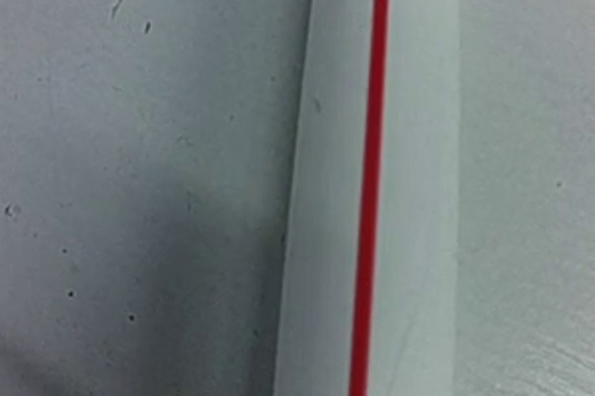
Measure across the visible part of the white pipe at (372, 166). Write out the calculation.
Actual size ~ 2.7 cm
Endpoints: (296, 161), (456, 172)
Apparent size = sqrt((456 - 296)**2 + (172 - 161)**2) = 160 px
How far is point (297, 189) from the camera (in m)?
0.11
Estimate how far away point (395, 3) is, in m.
0.12
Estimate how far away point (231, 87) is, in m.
0.13
